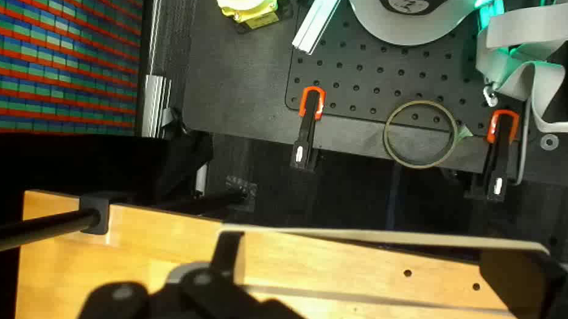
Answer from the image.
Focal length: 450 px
Comparing how far the dark side bench seen at x=241, y=85 and the surface at x=32, y=25 are from the camera, the farther is the surface at x=32, y=25.
In this image, the depth of the tape roll seen at x=391, y=153 is roughly 55.0cm.
Comparing the surface at x=112, y=16 with the surface at x=161, y=226, the nearer to the camera is the surface at x=161, y=226.
Looking through the camera, the surface at x=248, y=107 is about 61.1cm away.
The surface at x=178, y=46 and the dark side bench seen at x=241, y=85 are 108.7cm apart.
